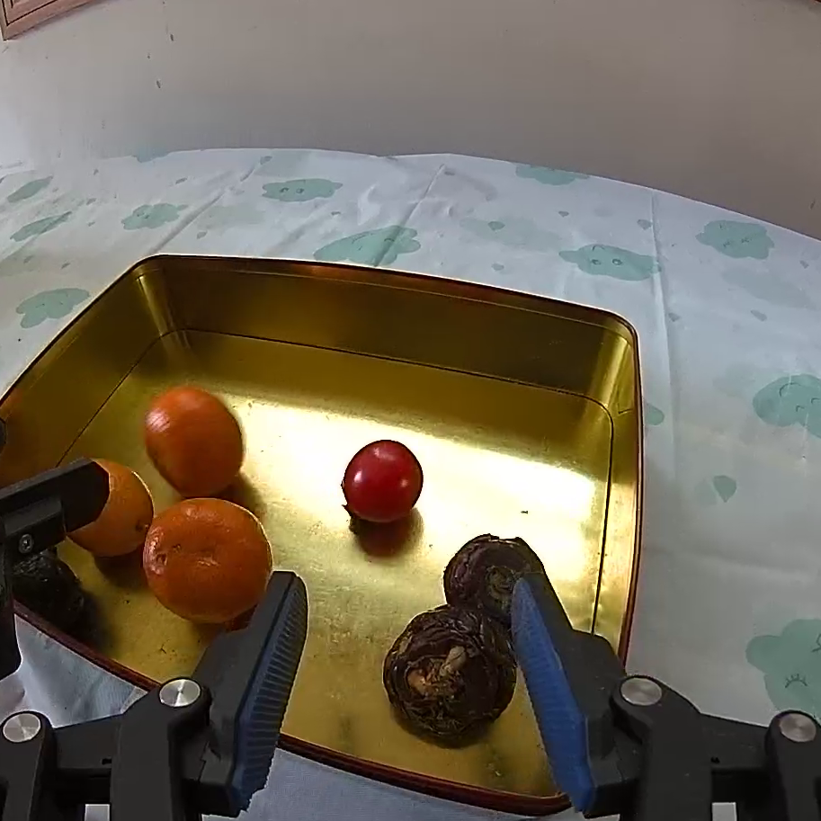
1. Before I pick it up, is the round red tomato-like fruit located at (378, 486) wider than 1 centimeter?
Yes.
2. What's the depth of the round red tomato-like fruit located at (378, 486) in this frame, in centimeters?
Its depth is about 18.9 centimeters.
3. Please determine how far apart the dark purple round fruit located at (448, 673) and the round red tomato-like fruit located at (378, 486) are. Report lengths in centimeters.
It comes to 7.4 centimeters.
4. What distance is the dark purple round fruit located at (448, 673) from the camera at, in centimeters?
Estimated at 13.4 centimeters.
